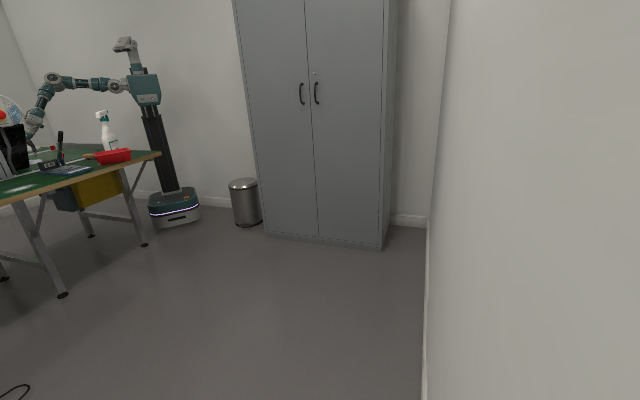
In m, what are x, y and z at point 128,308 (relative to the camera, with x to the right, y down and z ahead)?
(-1.075, 0.609, 1.661)

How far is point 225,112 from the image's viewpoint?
99.23 inches

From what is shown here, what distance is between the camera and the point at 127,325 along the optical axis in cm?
154.3

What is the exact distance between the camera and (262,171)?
2091 mm

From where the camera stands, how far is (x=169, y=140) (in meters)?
2.838

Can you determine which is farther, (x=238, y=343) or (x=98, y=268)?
(x=98, y=268)

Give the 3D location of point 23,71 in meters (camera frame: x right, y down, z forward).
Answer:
(-3.061, -1.327, 3.055)

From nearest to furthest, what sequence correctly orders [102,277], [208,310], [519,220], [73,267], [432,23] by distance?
[519,220], [208,310], [432,23], [102,277], [73,267]

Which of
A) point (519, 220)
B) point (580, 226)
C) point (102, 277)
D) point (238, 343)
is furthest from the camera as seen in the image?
point (102, 277)

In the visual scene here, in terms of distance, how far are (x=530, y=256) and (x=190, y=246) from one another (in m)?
2.361

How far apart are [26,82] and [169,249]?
264.4 centimetres

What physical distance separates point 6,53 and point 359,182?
375.1 cm

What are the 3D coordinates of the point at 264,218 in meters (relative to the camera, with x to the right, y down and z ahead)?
(-0.422, 0.141, 2.248)

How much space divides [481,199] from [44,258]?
2.211 metres

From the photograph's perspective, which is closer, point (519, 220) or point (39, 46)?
point (519, 220)

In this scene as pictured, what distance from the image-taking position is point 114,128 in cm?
301.3

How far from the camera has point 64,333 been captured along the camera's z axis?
4.974 feet

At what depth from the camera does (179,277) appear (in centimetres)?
190.2

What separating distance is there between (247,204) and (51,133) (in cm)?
270.9

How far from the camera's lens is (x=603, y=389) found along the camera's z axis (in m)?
0.120

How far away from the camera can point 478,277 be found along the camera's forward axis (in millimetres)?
371

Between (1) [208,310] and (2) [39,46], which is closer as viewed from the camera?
(1) [208,310]

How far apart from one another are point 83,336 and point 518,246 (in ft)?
6.414
